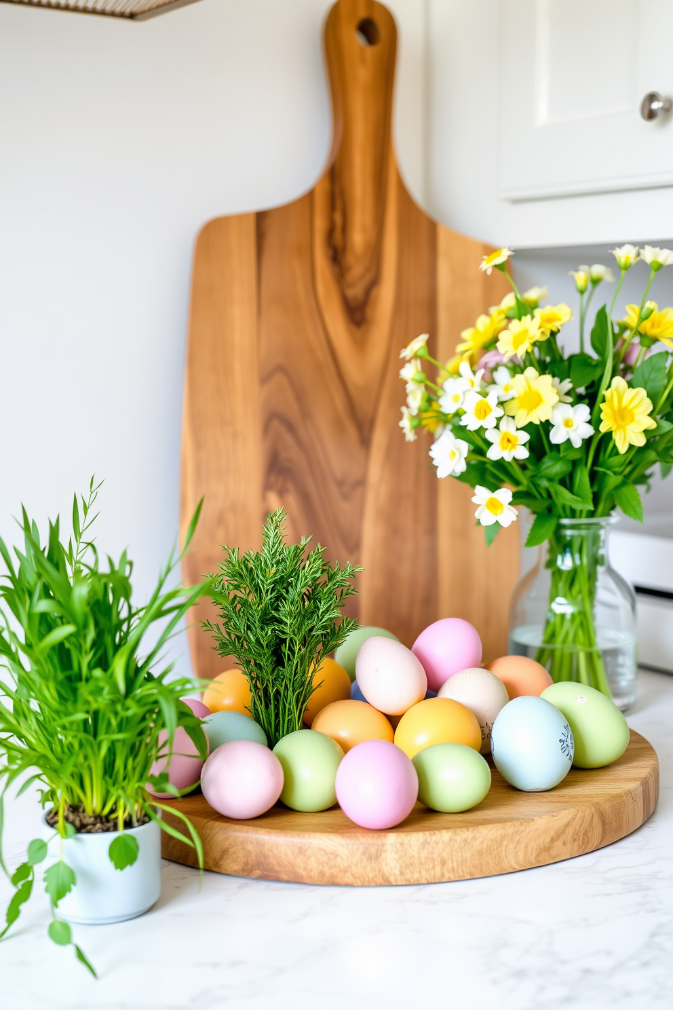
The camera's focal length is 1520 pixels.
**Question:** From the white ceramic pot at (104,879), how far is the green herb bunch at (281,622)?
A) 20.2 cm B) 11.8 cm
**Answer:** A

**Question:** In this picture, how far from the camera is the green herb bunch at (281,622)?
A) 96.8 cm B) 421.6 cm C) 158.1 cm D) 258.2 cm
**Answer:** A

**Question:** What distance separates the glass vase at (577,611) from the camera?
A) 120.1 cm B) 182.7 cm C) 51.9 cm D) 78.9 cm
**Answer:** A

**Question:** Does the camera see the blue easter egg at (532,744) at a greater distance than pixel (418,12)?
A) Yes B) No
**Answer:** B

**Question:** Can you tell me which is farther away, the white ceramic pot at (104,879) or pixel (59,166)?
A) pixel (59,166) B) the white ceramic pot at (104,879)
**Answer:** A

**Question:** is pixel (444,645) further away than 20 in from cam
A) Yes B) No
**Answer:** A

